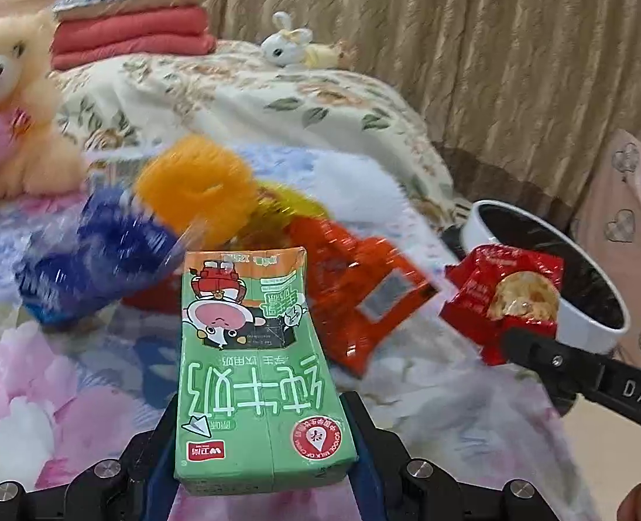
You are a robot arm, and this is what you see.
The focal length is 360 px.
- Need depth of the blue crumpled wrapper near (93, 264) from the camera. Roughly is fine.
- 5 in
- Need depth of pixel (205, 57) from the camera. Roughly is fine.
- 37 in
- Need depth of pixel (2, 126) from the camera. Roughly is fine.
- 8 in
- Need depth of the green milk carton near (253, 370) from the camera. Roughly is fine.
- 4 in
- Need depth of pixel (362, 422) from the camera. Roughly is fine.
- 4 in
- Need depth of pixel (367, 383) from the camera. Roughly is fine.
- 7 in
